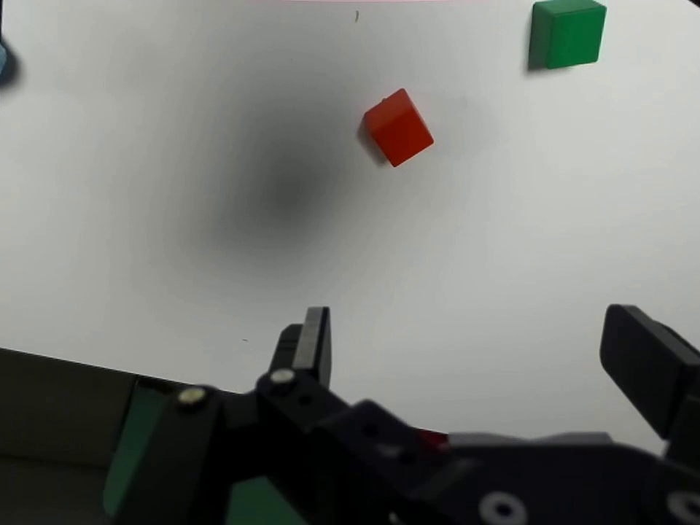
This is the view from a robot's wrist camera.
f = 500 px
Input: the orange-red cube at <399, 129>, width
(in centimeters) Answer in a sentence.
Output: From the image, the width of the orange-red cube at <399, 129> is estimated at 5.0 cm.
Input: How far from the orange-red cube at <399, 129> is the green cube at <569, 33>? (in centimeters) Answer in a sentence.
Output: From the green cube at <569, 33> to the orange-red cube at <399, 129> it is 17.8 cm.
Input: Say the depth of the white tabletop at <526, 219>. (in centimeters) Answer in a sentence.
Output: Seen from the camera, the white tabletop at <526, 219> lies at a depth of 64.9 cm.
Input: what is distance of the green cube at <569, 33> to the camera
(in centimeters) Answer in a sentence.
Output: Along the camera's viewing axis, the green cube at <569, 33> is 46.2 cm out.
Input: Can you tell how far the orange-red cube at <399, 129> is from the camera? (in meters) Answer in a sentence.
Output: In camera coordinates, the orange-red cube at <399, 129> has a depth of 0.500 m.
